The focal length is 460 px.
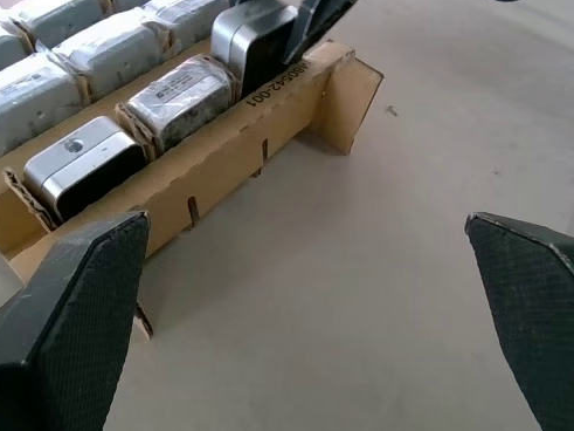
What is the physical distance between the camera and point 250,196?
0.218 metres

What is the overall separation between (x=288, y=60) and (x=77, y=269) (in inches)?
6.53

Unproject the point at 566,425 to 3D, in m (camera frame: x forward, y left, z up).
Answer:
(0.073, -0.043, -0.032)

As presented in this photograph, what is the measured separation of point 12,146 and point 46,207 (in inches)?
1.47

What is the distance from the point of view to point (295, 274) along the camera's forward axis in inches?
7.67

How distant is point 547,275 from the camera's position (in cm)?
7.7

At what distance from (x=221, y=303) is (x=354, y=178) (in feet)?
0.302

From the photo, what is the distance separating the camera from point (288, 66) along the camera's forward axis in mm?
217

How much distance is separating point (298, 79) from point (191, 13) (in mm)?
62

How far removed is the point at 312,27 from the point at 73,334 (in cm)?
16.9

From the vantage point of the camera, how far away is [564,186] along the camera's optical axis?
0.238 meters

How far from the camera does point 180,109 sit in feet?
0.590

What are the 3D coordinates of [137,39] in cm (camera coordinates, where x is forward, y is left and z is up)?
(20.2, 6.8, 8.0)

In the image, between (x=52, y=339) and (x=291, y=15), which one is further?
(x=291, y=15)

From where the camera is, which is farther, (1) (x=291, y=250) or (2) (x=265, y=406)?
(1) (x=291, y=250)

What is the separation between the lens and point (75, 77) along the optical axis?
18.7 centimetres

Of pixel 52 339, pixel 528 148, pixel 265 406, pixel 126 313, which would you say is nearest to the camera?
pixel 52 339

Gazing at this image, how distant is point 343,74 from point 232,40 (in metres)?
0.054

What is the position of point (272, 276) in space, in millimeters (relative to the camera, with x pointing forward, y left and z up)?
(193, 6, -26)

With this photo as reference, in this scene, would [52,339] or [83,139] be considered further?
[83,139]

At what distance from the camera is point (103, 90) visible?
0.198m

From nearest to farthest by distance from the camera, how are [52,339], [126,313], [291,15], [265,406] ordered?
[52,339], [126,313], [265,406], [291,15]

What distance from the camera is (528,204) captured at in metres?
0.229
